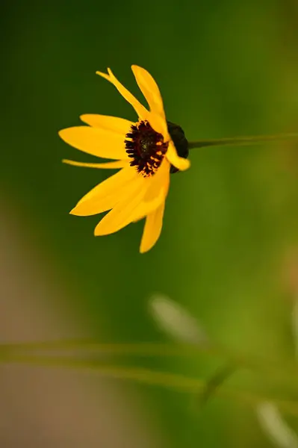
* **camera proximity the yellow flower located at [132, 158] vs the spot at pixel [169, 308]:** The yellow flower located at [132, 158].
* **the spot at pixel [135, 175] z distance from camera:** 0.215 metres.
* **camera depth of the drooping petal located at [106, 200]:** 0.211 metres.
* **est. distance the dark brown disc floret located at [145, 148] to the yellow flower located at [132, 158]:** 0.009 metres.
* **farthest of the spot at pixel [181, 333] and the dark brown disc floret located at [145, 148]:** The spot at pixel [181, 333].
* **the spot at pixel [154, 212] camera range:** 0.192 metres.
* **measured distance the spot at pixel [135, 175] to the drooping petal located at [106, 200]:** 0.011 metres.
